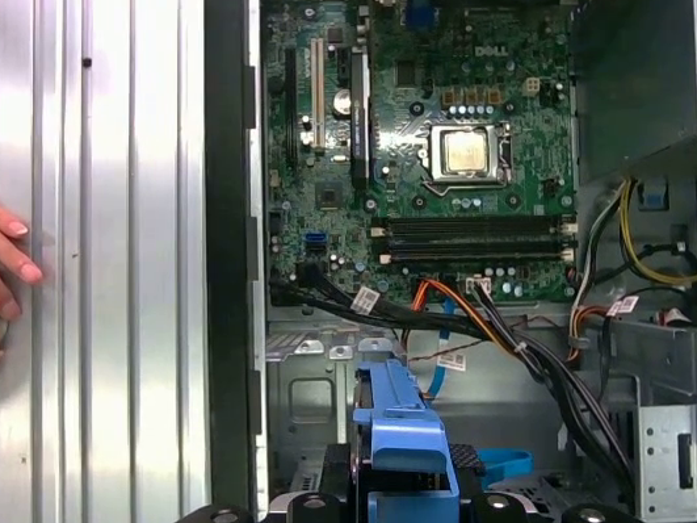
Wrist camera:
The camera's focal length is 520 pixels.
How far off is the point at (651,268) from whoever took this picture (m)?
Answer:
0.420 m
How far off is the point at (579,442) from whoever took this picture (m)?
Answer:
0.309 m
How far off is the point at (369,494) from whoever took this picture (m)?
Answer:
0.119 m
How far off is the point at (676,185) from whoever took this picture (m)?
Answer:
0.426 m
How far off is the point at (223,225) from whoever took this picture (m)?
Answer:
0.258 m
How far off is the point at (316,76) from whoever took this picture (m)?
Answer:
0.418 m
